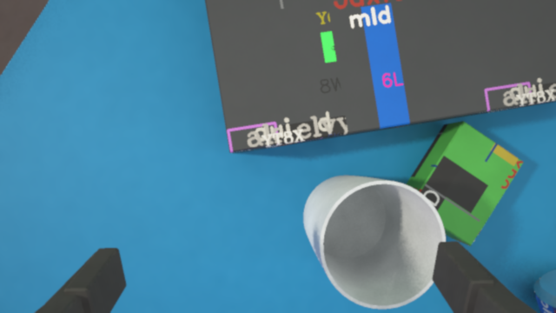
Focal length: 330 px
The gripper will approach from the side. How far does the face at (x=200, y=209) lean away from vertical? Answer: Approximately 90°
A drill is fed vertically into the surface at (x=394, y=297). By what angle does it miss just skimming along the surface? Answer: Approximately 0°
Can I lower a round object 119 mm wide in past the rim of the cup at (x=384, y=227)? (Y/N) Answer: N
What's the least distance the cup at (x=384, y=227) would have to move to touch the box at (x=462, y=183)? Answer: Approximately 7 mm
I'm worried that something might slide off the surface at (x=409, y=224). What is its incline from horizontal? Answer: Approximately 89°
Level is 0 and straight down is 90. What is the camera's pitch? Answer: Approximately 87°
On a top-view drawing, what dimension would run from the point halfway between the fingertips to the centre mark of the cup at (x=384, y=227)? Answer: Approximately 51 mm
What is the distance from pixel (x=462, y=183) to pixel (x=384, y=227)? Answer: Approximately 55 mm
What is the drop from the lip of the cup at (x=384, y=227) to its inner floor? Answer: Approximately 66 mm
